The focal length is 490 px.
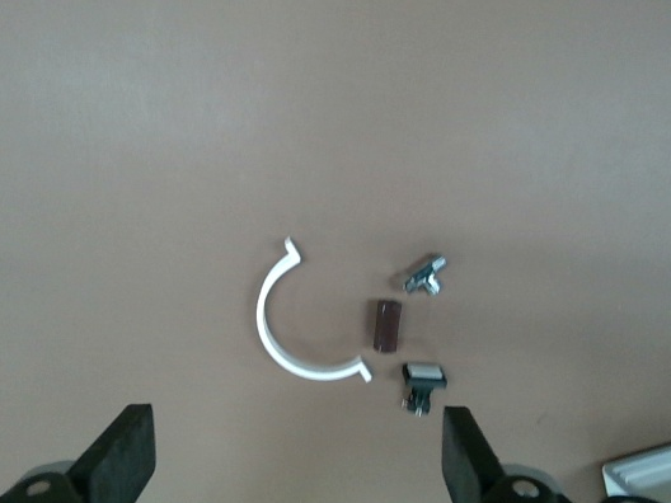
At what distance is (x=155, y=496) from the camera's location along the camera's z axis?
641 millimetres

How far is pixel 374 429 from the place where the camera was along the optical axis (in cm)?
64.2

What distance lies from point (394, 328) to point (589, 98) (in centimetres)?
35.7

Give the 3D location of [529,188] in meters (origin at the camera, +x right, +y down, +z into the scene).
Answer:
(0.234, -0.076, 0.596)

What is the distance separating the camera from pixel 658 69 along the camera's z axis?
22.80 inches

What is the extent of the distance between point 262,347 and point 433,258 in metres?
0.237

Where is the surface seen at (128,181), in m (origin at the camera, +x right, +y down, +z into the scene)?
(-0.240, -0.082, 0.566)

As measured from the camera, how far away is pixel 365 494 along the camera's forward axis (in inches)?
25.92

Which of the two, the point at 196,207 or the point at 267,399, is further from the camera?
the point at 267,399

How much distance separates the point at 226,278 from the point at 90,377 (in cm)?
21.4

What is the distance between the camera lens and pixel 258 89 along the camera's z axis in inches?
21.92

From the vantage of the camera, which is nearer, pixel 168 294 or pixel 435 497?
pixel 168 294

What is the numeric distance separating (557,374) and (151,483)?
54.8 cm

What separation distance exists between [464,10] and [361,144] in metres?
0.189

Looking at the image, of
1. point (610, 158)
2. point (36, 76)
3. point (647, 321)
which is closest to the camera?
point (36, 76)

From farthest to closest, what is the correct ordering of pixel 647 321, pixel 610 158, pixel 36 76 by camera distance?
1. pixel 647 321
2. pixel 610 158
3. pixel 36 76

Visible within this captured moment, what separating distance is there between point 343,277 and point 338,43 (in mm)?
271

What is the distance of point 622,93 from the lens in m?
0.582

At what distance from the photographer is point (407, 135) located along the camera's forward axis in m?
0.576

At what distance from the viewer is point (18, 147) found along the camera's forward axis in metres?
0.552

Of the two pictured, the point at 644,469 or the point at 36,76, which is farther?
the point at 644,469

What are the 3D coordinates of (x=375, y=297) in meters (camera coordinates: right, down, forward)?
(0.049, 0.057, 0.610)

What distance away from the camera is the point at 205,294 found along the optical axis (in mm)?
596
